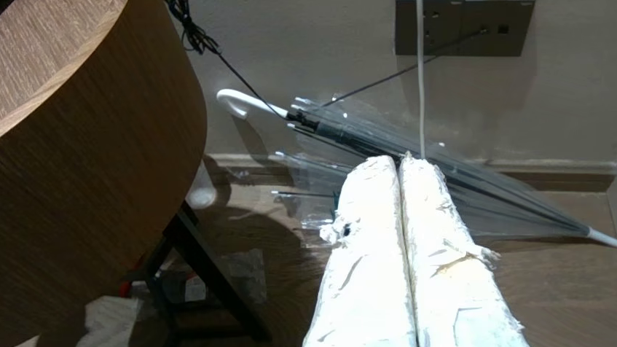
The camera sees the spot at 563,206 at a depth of 0.840 m.
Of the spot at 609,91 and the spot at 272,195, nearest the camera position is the spot at 609,91.
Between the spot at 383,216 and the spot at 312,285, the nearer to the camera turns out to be the spot at 383,216.
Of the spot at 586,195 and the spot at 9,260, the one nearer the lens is the spot at 9,260.
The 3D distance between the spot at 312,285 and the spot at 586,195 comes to 0.543 m.
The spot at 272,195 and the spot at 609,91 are 0.619 m apart.
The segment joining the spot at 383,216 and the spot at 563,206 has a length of 0.883 m.
